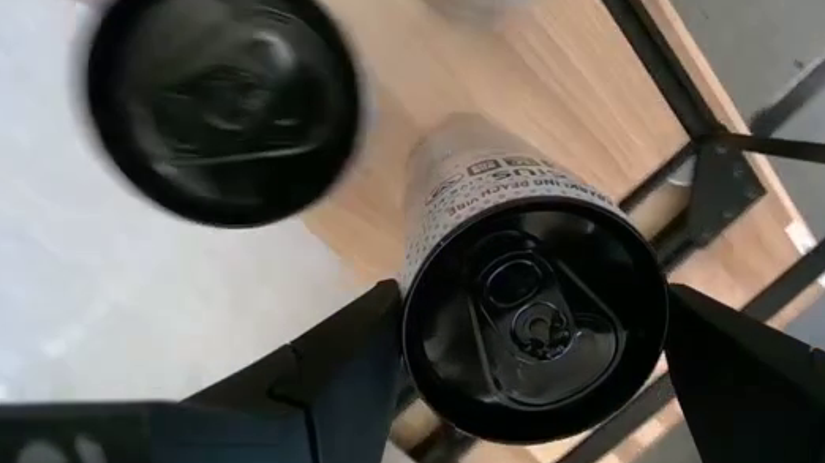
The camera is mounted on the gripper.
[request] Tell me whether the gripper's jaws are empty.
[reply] No, the gripper's jaws are holding a can.
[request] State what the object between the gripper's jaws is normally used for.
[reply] Holding a drink
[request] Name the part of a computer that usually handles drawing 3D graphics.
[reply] The graphics card (GPU)
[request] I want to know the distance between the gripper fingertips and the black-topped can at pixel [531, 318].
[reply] 1.5 centimeters
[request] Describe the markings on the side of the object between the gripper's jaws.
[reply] Its pale side has printed dark lettering and a pattern of small dots.
